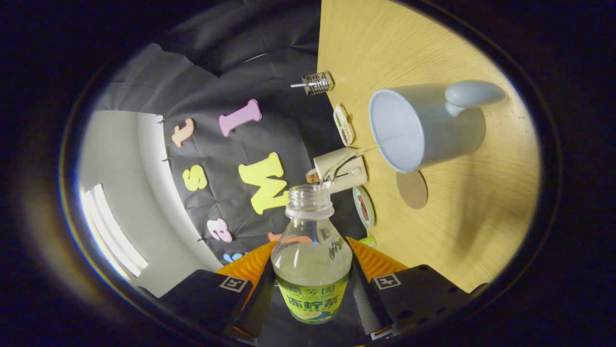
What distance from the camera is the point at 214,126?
0.766 m

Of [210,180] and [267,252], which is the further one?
[210,180]

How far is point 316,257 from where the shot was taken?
0.083 metres

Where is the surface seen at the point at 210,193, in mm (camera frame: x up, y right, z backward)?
(-125, -682, -871)

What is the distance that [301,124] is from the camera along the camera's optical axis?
734 mm

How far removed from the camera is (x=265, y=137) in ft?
2.514

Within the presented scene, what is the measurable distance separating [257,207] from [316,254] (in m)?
0.873

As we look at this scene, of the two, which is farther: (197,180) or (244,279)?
(197,180)

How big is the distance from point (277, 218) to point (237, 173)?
0.386 metres

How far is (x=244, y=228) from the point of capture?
0.926 m

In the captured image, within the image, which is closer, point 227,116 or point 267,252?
point 267,252

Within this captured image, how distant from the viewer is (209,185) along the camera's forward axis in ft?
2.813

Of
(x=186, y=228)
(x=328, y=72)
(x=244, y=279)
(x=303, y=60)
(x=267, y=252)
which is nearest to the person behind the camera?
(x=244, y=279)

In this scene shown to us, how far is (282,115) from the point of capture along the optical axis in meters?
0.730

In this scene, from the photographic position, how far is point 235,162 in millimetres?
813

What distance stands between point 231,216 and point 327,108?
958 millimetres

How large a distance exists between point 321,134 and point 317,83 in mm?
319

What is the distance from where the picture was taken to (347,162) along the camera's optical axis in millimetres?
474

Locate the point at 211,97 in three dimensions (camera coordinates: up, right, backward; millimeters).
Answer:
(592, -652, -711)

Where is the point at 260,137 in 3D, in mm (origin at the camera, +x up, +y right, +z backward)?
(241, -278, -768)

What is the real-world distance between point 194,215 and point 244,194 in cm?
60.2

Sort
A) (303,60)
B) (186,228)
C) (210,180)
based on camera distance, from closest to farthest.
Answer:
(303,60), (210,180), (186,228)

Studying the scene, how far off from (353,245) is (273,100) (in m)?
0.830
